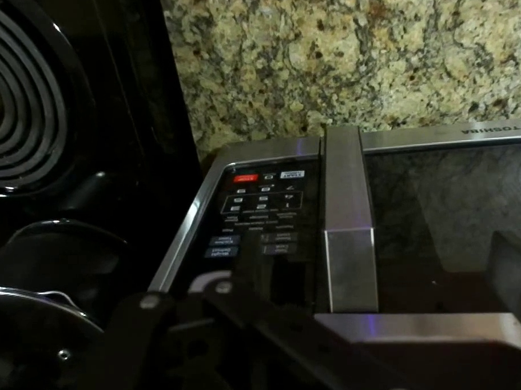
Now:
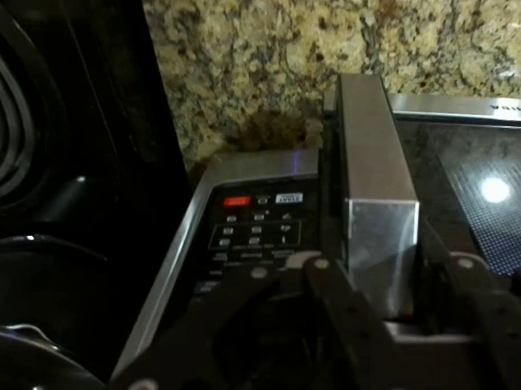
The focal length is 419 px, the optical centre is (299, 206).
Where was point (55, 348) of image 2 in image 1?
[81, 313]
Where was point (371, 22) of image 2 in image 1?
[363, 23]
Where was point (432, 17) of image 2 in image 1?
[417, 18]
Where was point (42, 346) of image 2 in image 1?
[69, 310]
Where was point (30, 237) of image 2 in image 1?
[57, 221]
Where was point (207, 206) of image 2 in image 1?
[219, 182]
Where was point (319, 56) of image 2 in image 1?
[318, 54]
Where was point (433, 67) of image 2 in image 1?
[420, 62]
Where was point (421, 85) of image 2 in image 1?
[410, 78]
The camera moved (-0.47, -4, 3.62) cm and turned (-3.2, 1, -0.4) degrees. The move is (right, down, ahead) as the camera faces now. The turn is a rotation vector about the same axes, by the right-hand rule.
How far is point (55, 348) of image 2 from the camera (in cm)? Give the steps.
Same point in image 1: (81, 313)
Lens distortion: small
Without the rotation = (81, 313) rotated by (3.2, -1, 0.4) degrees = (74, 288)
Disparity in y = 288 - 348 = -60 px
Pixels from centre = 288 - 206 = 82 px
Depth = (focal length * move down - pixels from centre * move ahead) / disparity = (419 * (-4) - 82 * 3.62) / (-60) = (-1676 - 296.84) / (-60) = -1972.84 / (-60) = 32.9 cm
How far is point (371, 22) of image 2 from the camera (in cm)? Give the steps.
Same point in image 1: (363, 23)
Lens distortion: small
Without the rotation = (363, 23) rotated by (3.2, -1, 0.4) degrees = (359, -5)
Disparity in y = -5 - 22 = -27 px
Pixels from centre = -5 - 206 = -211 px
Depth = (focal length * move down - pixels from centre * move ahead) / disparity = (419 * (-4) - (-211) * 3.62) / (-27) = (-1676 - (-763.82)) / (-27) = -912.18 / (-27) = 33.8 cm
